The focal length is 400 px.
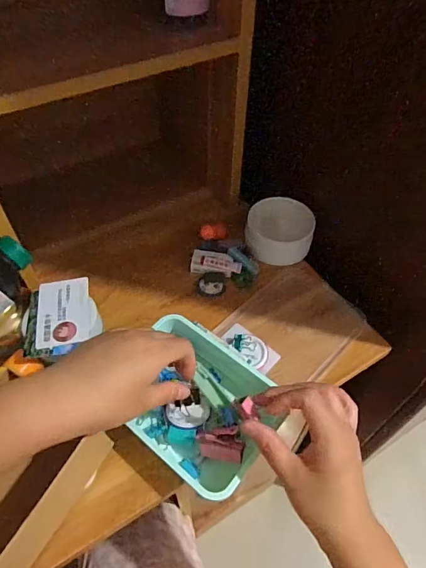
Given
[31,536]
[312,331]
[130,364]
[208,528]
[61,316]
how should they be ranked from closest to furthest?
[130,364], [31,536], [61,316], [312,331], [208,528]

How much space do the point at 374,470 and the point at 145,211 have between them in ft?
3.181

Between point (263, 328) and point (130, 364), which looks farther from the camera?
point (263, 328)

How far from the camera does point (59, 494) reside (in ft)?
1.231

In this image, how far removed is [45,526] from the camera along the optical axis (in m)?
0.362

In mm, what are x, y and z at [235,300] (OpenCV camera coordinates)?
(30, 22, 531)

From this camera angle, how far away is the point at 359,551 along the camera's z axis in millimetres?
299

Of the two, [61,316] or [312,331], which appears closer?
[61,316]

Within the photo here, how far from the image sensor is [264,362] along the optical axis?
46.8 centimetres

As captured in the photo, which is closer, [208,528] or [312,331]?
[312,331]

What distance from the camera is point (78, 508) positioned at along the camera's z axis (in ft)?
1.235

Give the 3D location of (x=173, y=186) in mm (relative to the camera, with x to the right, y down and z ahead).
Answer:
(-59, -148, 613)

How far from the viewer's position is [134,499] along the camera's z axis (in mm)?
390

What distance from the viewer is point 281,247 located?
1.830 ft

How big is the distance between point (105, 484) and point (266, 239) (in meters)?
0.353

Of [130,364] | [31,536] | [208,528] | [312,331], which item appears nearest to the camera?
[130,364]

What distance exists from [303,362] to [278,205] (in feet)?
0.699

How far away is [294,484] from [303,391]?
72mm

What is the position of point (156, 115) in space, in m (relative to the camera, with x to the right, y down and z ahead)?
(-0.082, -0.242, 0.580)

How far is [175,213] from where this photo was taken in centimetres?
61.8

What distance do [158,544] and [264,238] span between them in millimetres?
432

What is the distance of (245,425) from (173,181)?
1.297 ft

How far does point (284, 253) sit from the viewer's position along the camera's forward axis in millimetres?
560
